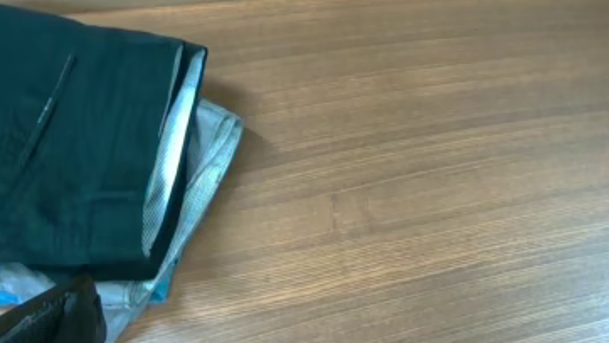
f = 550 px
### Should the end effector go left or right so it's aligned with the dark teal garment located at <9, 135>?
Left.

